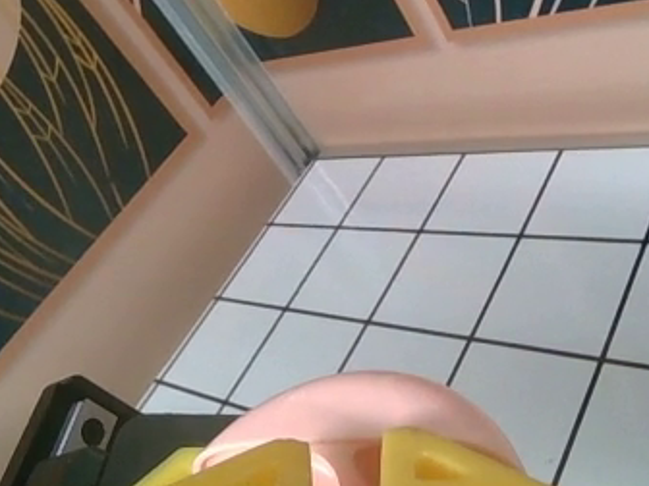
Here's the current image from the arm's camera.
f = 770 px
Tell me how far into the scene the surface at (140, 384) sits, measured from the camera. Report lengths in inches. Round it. Looks like 29 in.
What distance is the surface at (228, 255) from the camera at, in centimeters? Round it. I'd say 82 cm.
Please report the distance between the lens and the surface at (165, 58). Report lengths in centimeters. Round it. It's about 80 cm away.
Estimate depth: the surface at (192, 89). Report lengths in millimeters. 821 mm or so.
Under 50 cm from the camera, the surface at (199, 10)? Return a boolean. false
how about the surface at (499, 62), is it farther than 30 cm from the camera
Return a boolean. true
